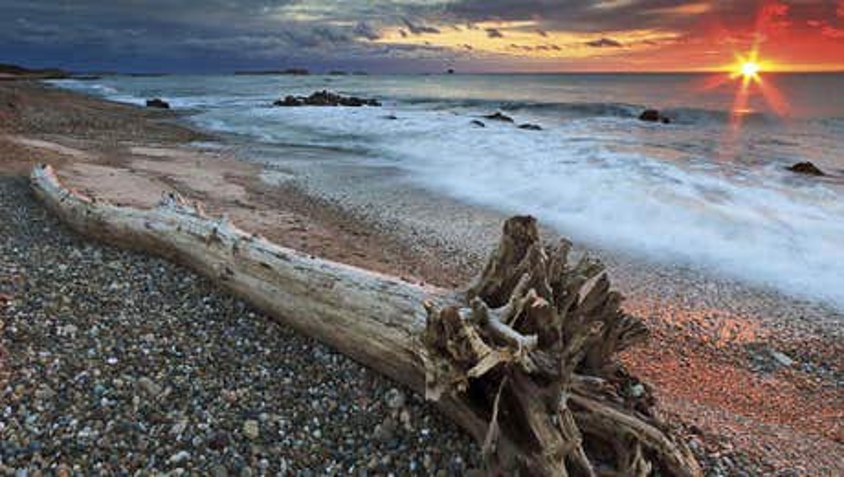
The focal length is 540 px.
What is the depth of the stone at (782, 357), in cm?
421.9
